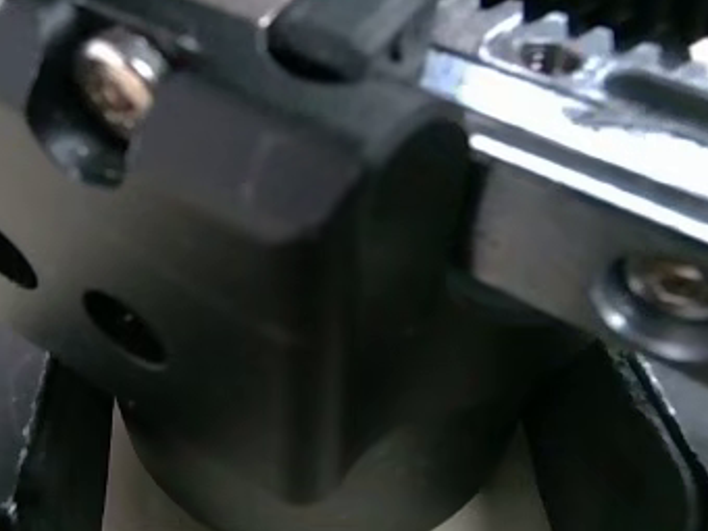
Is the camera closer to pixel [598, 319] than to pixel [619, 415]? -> yes
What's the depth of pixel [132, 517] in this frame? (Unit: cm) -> 8 cm or so.
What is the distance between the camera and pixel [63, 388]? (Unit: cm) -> The camera is 7 cm from pixel [63, 388].
